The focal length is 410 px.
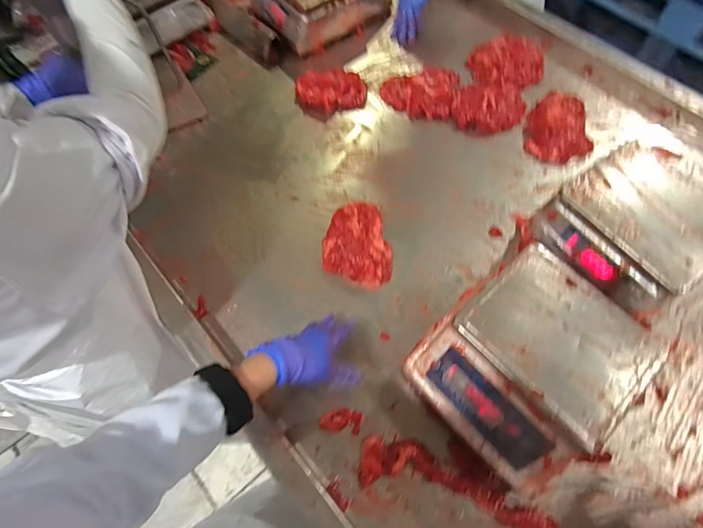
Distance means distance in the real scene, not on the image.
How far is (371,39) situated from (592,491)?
0.978m

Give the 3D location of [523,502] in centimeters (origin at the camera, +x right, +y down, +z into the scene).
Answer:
(22.8, 31.5, 54.4)

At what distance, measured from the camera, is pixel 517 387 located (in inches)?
19.08

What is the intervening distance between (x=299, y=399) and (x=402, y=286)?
246 millimetres

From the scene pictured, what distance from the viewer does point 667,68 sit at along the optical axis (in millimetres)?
1807

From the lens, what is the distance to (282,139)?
33.27 inches

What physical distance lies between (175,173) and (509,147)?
653 mm

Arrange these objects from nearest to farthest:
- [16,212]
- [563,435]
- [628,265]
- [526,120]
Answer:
[16,212], [563,435], [628,265], [526,120]

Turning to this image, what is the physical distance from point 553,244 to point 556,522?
0.406m

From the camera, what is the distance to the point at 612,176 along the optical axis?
665mm

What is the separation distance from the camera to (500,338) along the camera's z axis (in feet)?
1.654

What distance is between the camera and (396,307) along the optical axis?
0.677 meters

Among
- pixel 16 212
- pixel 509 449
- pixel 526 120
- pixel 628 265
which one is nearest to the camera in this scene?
pixel 16 212

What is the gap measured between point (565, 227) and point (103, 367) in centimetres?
71.6

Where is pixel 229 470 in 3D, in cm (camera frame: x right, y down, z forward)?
(-38.2, 65.0, 129.5)

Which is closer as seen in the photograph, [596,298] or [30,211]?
[30,211]

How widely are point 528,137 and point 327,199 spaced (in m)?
0.421

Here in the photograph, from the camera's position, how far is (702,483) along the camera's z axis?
1.841ft

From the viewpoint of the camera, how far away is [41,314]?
1.357 ft

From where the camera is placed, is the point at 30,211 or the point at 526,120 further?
the point at 526,120

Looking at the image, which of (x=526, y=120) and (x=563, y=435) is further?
(x=526, y=120)

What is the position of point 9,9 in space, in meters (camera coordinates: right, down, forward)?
(-0.801, -0.596, 0.962)

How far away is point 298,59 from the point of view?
3.155 ft
